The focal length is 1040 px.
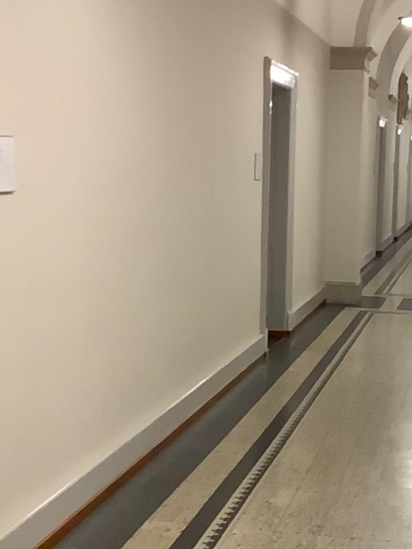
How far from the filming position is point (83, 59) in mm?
4761

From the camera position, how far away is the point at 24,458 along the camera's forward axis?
4380mm

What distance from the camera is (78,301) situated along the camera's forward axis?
478 centimetres

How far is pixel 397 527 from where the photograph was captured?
4710 millimetres
